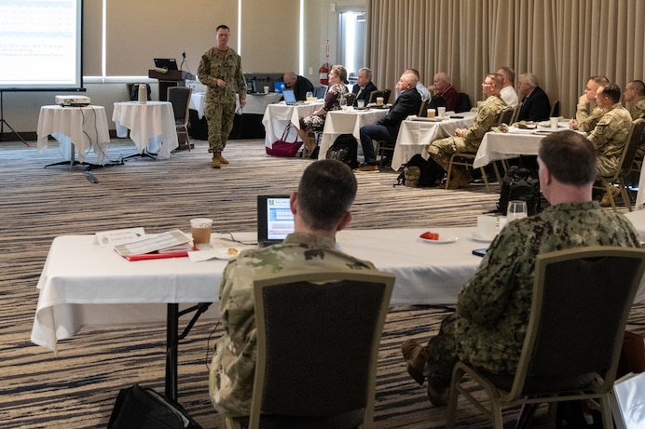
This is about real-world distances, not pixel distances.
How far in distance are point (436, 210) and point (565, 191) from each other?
6.02 m

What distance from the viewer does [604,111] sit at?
9.29 meters

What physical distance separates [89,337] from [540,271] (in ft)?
9.84

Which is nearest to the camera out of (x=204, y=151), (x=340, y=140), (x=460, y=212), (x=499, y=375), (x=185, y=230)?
(x=499, y=375)

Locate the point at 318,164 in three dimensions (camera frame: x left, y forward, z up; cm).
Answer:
(1, 299, 15)

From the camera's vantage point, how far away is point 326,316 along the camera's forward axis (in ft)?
9.01

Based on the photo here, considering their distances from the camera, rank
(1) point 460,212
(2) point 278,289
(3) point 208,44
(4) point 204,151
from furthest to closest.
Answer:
(3) point 208,44 > (4) point 204,151 > (1) point 460,212 > (2) point 278,289

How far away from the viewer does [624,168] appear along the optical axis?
8.92 m

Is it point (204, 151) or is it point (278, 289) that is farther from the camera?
point (204, 151)

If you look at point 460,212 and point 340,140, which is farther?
point 340,140

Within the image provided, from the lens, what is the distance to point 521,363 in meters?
3.17

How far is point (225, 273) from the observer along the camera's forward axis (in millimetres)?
2957

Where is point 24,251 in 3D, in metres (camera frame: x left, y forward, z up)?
(2.20, 7.45, -0.27)

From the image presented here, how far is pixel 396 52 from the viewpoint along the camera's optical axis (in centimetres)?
1576

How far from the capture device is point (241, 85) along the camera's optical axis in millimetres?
13127

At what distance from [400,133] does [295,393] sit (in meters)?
8.53

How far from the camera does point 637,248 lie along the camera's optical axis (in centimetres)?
314

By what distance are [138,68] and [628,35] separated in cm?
902

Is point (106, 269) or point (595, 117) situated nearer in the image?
point (106, 269)

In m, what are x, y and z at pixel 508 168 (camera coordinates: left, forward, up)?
(-1.80, 9.53, 0.44)

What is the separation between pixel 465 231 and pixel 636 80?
7.67 meters

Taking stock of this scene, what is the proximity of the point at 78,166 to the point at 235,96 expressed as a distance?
222 cm

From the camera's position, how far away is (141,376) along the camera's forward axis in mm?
4652
